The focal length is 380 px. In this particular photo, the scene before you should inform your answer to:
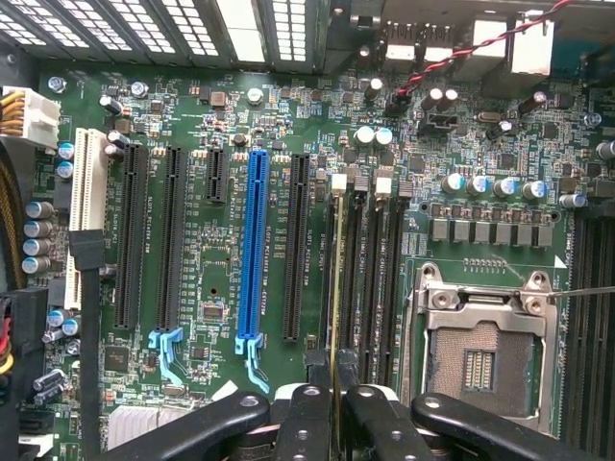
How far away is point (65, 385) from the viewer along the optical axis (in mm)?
191

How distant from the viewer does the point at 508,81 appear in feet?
0.559

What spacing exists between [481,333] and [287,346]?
0.318ft

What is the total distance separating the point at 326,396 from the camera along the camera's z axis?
107 millimetres

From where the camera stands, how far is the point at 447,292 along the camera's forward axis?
0.606 ft

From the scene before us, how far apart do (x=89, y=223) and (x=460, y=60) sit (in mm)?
188

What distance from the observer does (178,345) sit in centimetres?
19.0

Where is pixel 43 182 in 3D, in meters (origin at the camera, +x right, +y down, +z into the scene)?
(-0.134, -0.027, 0.190)

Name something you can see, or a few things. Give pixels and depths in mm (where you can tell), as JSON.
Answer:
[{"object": "ram", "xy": [333, 288]}, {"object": "open CPU socket", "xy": [480, 355], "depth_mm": 188}, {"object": "motherboard", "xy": [211, 125], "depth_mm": 191}]

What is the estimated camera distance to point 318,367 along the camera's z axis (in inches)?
5.18

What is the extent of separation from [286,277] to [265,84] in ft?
0.319

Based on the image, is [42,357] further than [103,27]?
Yes

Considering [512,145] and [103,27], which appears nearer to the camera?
[103,27]

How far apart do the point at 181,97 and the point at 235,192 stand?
56 millimetres

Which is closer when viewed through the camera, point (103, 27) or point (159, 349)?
point (103, 27)

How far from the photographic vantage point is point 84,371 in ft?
0.593

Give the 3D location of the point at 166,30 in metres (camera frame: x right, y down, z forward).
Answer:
(-0.058, -0.086, 0.156)

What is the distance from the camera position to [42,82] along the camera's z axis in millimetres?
191
